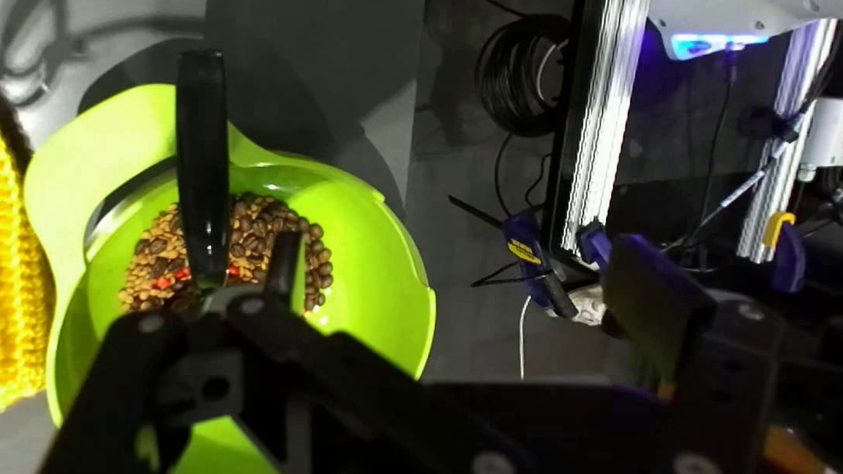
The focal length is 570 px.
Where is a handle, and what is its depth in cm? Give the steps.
Pixel: (200, 88)
Opposite edges: (177, 171), (229, 169)
Size in pixels = √((229 − 177)² + (171 − 169)²) = 52 px
Real size ≈ 2.0 cm
Distance = focal length × real size / size in pixels = 570 × 2.0 / 52 = 21.9 cm
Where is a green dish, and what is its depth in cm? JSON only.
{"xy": [117, 140], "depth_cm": 23.1}
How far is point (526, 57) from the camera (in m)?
0.722
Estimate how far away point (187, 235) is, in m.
0.251
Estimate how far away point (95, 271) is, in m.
0.297
